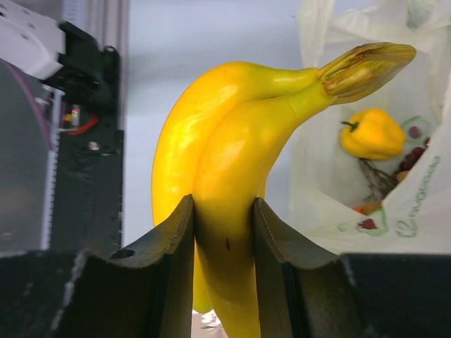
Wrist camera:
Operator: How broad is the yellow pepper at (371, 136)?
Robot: 9.7 cm
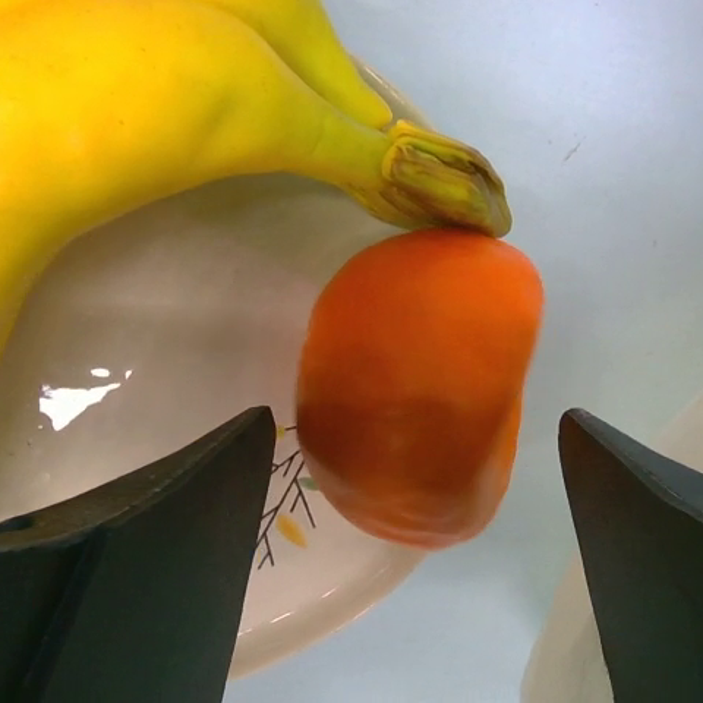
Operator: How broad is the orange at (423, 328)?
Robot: 5.5 cm
